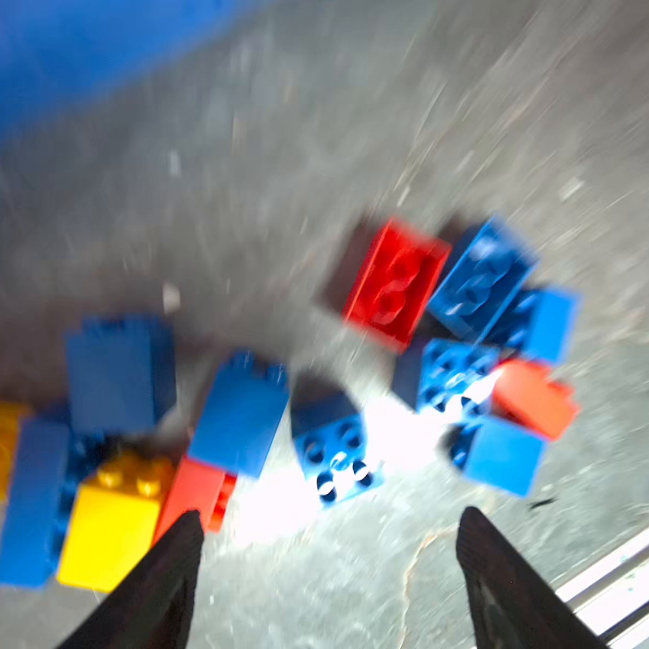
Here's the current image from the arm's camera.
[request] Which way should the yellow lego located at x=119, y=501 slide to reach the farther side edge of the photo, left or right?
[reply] right
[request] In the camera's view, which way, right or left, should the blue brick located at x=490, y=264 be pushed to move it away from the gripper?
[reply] right
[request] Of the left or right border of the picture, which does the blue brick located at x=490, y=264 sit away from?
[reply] left
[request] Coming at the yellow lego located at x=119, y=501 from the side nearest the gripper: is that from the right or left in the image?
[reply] right
